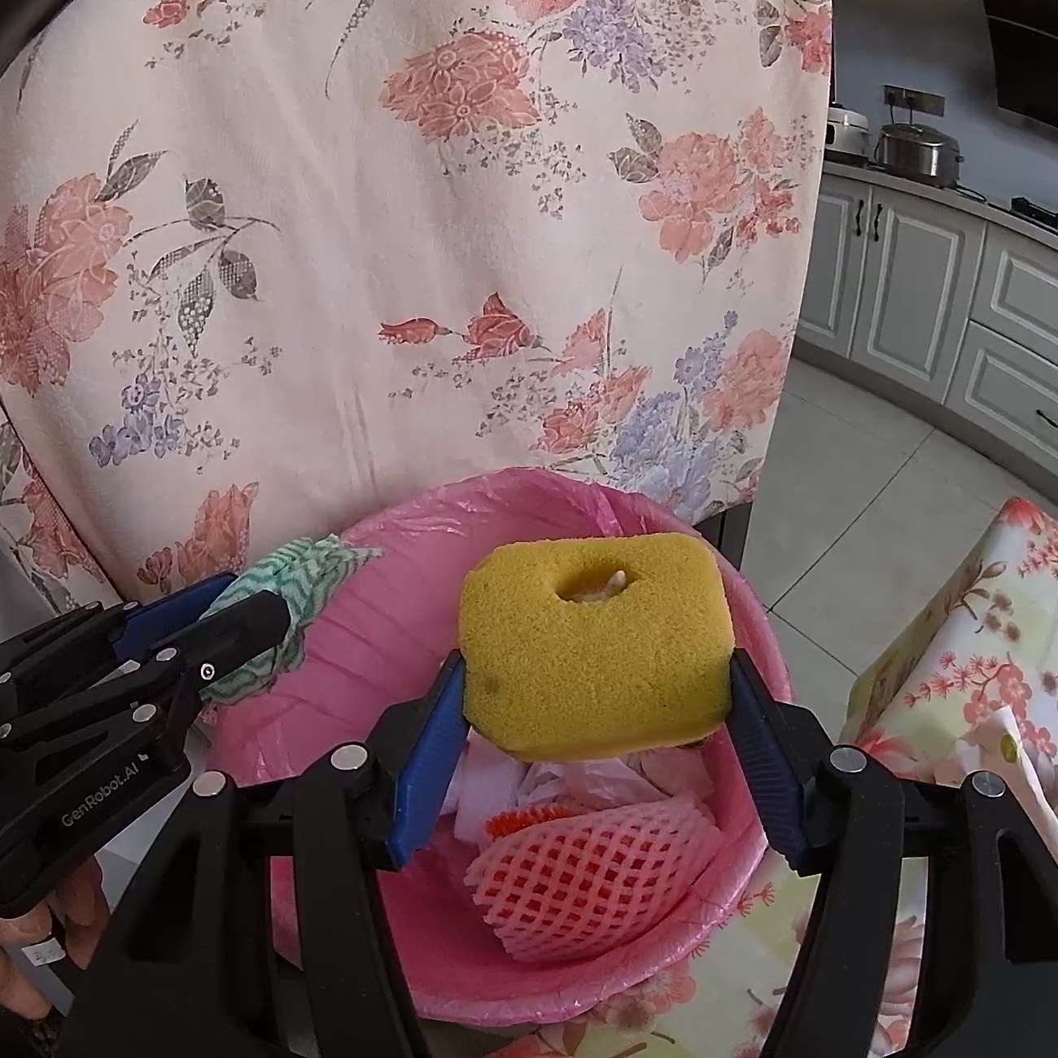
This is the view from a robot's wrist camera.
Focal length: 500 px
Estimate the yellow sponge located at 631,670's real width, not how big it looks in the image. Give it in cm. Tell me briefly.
Edge to edge, the yellow sponge located at 631,670 spans 6.2 cm.
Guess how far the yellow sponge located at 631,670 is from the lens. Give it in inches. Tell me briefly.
The yellow sponge located at 631,670 has a depth from the camera of 4.2 in.
